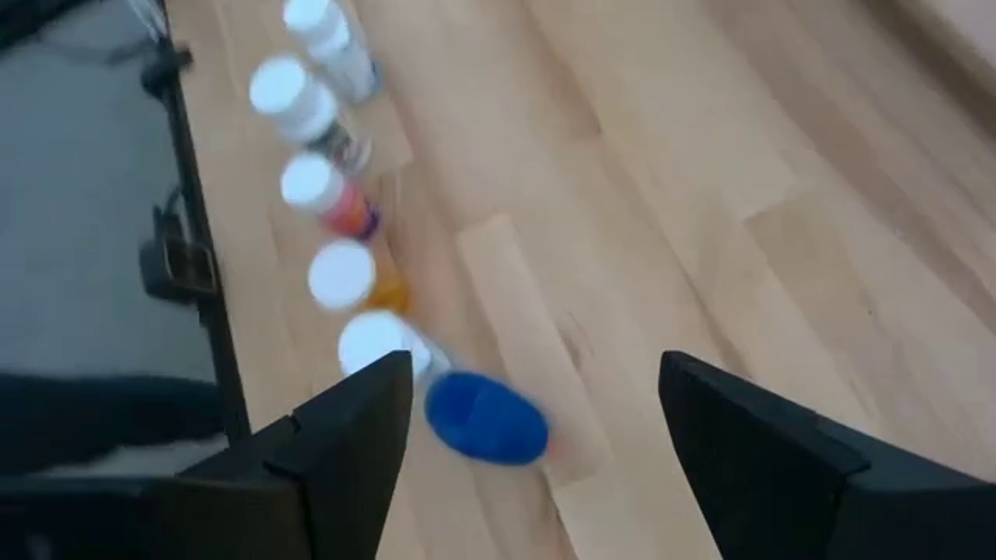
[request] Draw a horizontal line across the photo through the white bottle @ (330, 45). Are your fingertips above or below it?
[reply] Below.
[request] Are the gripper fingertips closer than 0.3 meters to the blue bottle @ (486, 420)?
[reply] Yes.
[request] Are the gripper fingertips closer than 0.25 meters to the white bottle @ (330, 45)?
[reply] No.
